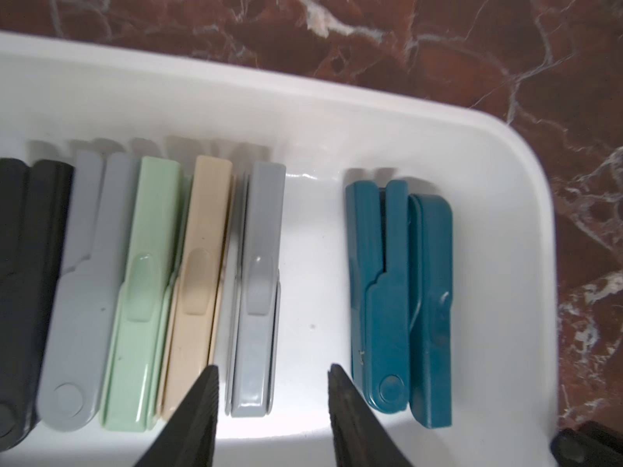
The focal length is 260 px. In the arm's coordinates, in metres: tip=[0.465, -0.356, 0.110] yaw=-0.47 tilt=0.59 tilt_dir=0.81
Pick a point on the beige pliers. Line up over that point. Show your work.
Beige pliers: pixel (198, 282)
Where the gripper would land: (254, 336)
Offset right in the picture ≈ -0.031 m
Offset up in the picture ≈ 0.029 m
Picture right, in the arm's axes = (cos(yaw), sin(yaw)) = (cos(-0.47), sin(-0.47)) = (0.892, -0.453)
Picture up, in the arm's axes = (-sin(yaw), cos(yaw)) = (0.453, 0.892)
Move = offset right × picture right + offset up × picture up = -0.031 × (0.892, -0.453) + 0.029 × (0.453, 0.892) = (-0.015, 0.040) m
Goal = tip + move = (0.465, -0.356) + (-0.015, 0.040) = (0.450, -0.316) m
Distance to move = √((-0.015)² + 0.040²) = 0.043 m
Lined up to begin with (within 0.02 m)? 0.043 ≥ 0.02, so no
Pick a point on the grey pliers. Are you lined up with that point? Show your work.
Grey pliers: pixel (257, 282)
Where the gripper would land: (254, 336)
Offset right in the picture ≈ 0.001 m
Offset up in the picture ≈ 0.029 m
Picture right, in the arm's axes = (cos(yaw), sin(yaw)) = (cos(-0.47), sin(-0.47)) = (0.892, -0.453)
Picture up, in the arm's axes = (-sin(yaw), cos(yaw)) = (0.453, 0.892)
Move = offset right × picture right + offset up × picture up = 0.001 × (0.892, -0.453) + 0.029 × (0.453, 0.892) = (0.014, 0.025) m
Goal = tip + move = (0.465, -0.356) + (0.014, 0.025) = (0.479, -0.331) m
Distance to move = √(0.014² + 0.025²) = 0.029 m
Lined up (within 0.02 m)? 0.029 ≥ 0.02, so no
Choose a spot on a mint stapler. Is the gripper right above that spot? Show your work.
Mint stapler: pixel (143, 282)
Where the gripper would land: (254, 336)
Offset right in the picture ≈ -0.060 m
Offset up in the picture ≈ 0.030 m
Picture right, in the arm's axes = (cos(yaw), sin(yaw)) = (cos(-0.47), sin(-0.47)) = (0.892, -0.453)
Picture up, in the arm's axes = (-sin(yaw), cos(yaw)) = (0.453, 0.892)
Move = offset right × picture right + offset up × picture up = -0.060 × (0.892, -0.453) + 0.030 × (0.453, 0.892) = (-0.040, 0.054) m
Goal = tip + move = (0.465, -0.356) + (-0.040, 0.054) = (0.425, -0.302) m
Distance to move = √((-0.040)² + 0.054²) = 0.067 m
Lined up (within 0.02 m)? 0.067 ≥ 0.02, so no
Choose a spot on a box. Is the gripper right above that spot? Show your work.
Box: pixel (426, 116)
Where the gripper would land: (254, 336)
Offset right in the picture ≈ 0.087 m
Offset up in the picture ≈ 0.111 m
Picture right, in the arm's axes = (cos(yaw), sin(yaw)) = (cos(-0.47), sin(-0.47)) = (0.892, -0.453)
Picture up, in the arm's axes = (-sin(yaw), cos(yaw)) = (0.453, 0.892)
Move = offset right × picture right + offset up × picture up = 0.087 × (0.892, -0.453) + 0.111 × (0.453, 0.892) = (0.128, 0.060) m
Goal = tip + move = (0.465, -0.356) + (0.128, 0.060) = (0.593, -0.296) m
Distance to move = √(0.128² + 0.060²) = 0.141 m
Lined up (within 0.02 m)? 0.141 ≥ 0.02, so no
